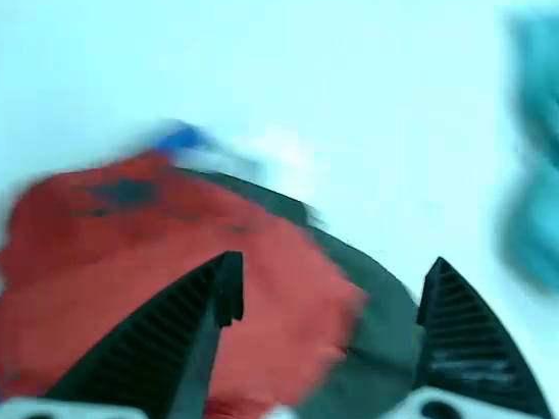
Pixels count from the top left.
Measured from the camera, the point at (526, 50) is 32cm away.
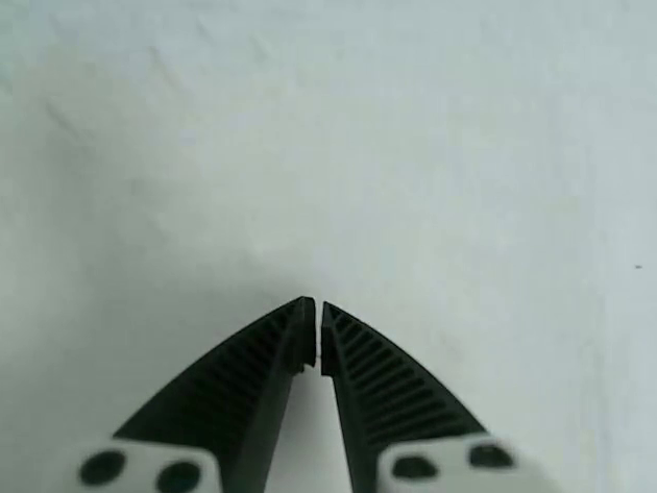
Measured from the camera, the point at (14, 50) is 16cm away.
